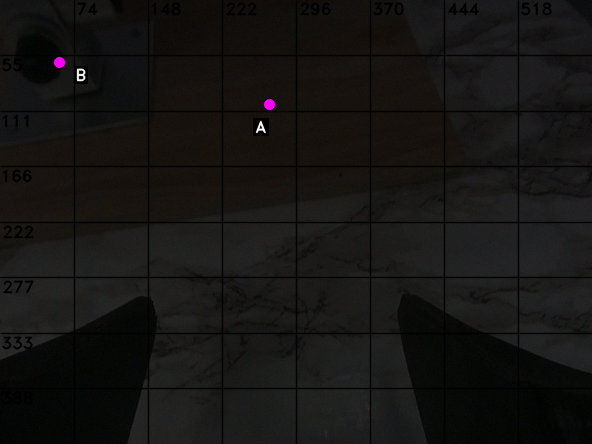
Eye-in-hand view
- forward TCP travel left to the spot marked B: 15 cm
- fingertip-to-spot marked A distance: 15 cm
